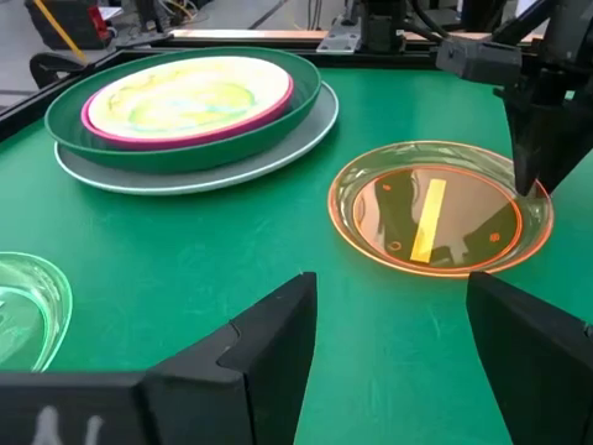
[request] in the frame, does the dark-green plate @ column 193, row 158 sit left or right of the translucent green dish @ column 14, row 288?
[reply] Right
[request] Does forward motion of 5 centimeters put the gripper's fingertips on the far side of the point level with the translucent green dish @ column 14, row 288? True or false?
[reply] False
[request] Judging by the image, which way, down or up, should the dark-green plate @ column 193, row 158 go to reach the translucent green dish @ column 14, row 288?
[reply] Down
